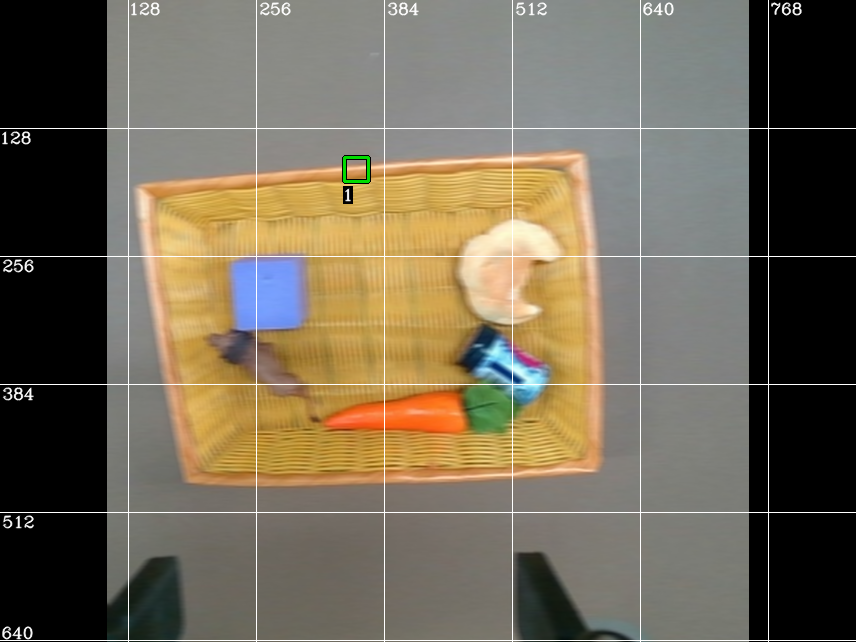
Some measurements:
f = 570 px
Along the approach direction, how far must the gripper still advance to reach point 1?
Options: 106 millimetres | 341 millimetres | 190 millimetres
341 millimetres
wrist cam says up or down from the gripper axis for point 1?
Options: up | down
up
